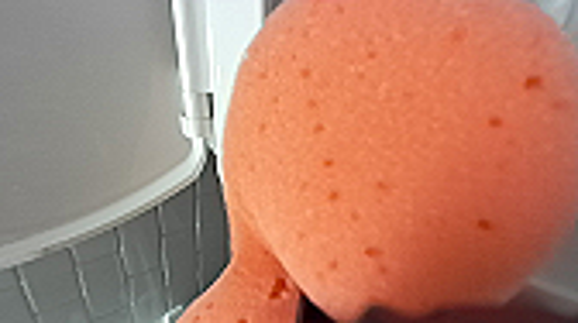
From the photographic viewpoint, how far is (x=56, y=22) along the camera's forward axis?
0.665ft

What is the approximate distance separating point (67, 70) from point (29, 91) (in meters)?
0.028

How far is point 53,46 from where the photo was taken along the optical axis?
0.677ft

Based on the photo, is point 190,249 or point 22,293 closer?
point 22,293

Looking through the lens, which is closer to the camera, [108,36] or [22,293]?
[108,36]

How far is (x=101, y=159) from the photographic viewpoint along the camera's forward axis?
24.0 centimetres

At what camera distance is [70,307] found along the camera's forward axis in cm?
57.3

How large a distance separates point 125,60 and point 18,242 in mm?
158

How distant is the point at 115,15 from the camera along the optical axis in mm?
213

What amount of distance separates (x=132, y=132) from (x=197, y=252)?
1.758 ft

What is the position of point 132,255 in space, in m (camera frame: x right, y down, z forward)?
(-0.303, 0.188, 0.612)

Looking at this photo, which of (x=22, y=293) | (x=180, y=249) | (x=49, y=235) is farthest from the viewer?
(x=180, y=249)

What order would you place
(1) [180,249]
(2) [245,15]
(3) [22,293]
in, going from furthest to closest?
(1) [180,249] → (3) [22,293] → (2) [245,15]

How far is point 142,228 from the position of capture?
23.70 inches

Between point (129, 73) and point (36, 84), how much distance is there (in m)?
0.060

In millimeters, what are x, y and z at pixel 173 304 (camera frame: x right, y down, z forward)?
(-262, 344, 734)

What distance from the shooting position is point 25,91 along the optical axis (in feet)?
0.682

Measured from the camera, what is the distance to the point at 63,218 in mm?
236

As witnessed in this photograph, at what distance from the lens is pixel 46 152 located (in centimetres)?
22.3

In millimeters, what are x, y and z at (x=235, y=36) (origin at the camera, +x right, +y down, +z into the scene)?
(-30, -84, 196)

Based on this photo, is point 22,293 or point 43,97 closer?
point 43,97

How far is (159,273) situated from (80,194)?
49.8 centimetres

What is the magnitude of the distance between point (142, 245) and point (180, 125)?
46.1 centimetres
